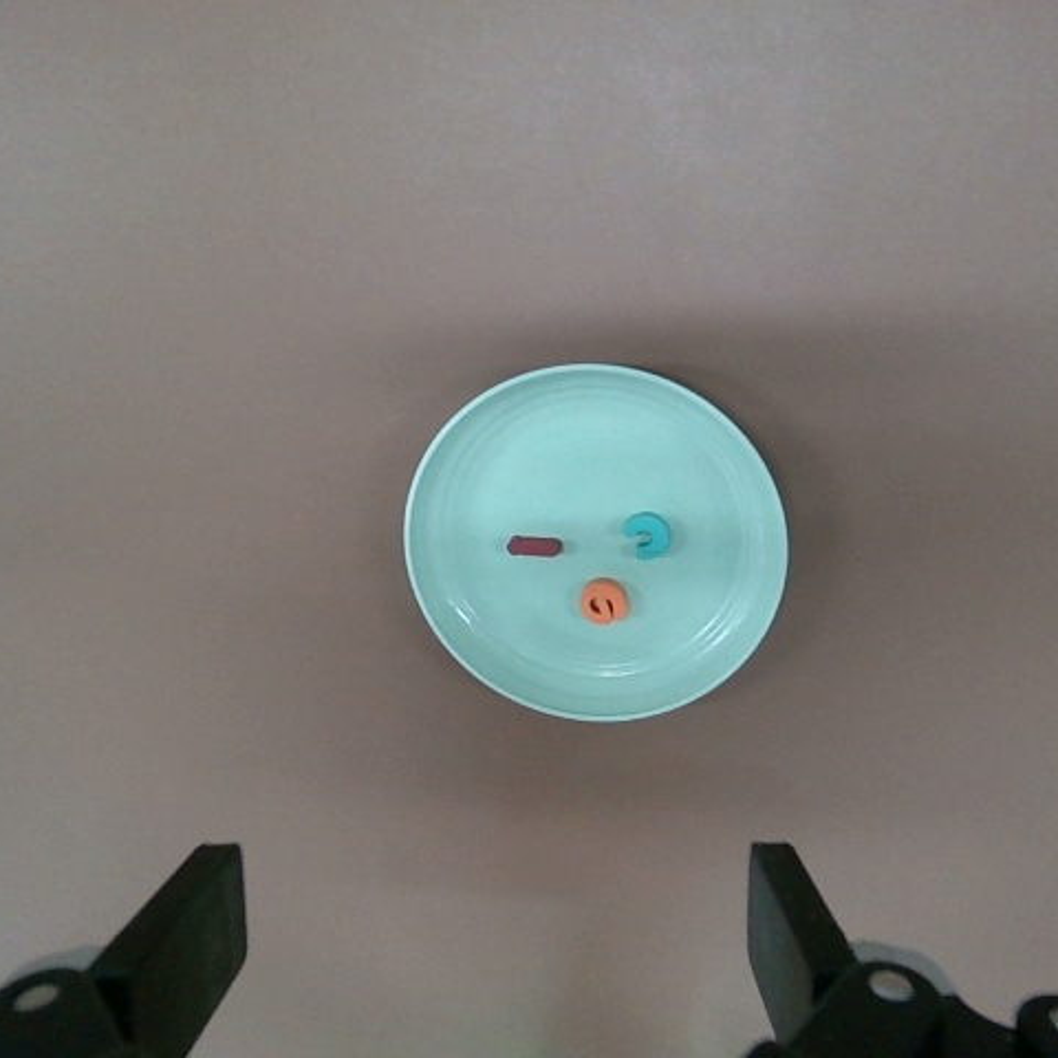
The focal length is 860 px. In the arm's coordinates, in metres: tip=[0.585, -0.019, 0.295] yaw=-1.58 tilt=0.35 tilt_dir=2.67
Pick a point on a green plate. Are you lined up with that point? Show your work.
Green plate: pixel (574, 450)
Where the gripper would land: (625, 433)
Error right in the image ≈ -0.026 m
Error up in the image ≈ -0.010 m
Image right, in the arm's axes = (cos(yaw), sin(yaw)) = (cos(-1.58), sin(-1.58)) = (-0.009, -1.000)
Image up, in the arm's axes = (-sin(yaw), cos(yaw)) = (1.000, -0.009)
Move = error right * image right + error up * image up = -0.026 * (-0.009, -1.000) + (-0.010) * (1.000, -0.009) = (-0.010, 0.026) m
Goal = tip + move = (0.585, -0.019) + (-0.010, 0.026) = (0.575, 0.007) m
Length of the move = sqrt((-0.010)^2 + 0.026^2) = 0.028 m
Lined up (within 0.02 m)? 0.028 >= 0.02, so no
